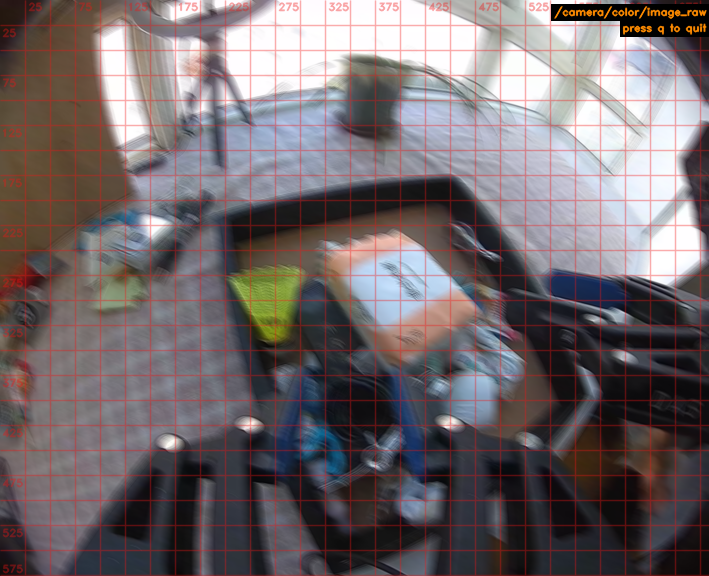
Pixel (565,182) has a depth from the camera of 54.9 cm.
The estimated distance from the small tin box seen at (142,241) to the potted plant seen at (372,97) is 41.2 cm.
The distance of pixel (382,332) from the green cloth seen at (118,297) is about 30.5 cm.
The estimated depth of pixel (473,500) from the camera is 4.6 cm.
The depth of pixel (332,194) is 29.2 cm.
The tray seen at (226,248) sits 23.7 cm from the camera.
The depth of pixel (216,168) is 35.9 cm.
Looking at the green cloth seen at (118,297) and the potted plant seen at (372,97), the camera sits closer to the green cloth.
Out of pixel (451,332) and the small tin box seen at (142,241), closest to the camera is pixel (451,332).
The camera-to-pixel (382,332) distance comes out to 18.6 cm.
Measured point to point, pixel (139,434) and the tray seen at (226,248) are 21.1 cm apart.
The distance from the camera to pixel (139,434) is 18.4 cm.
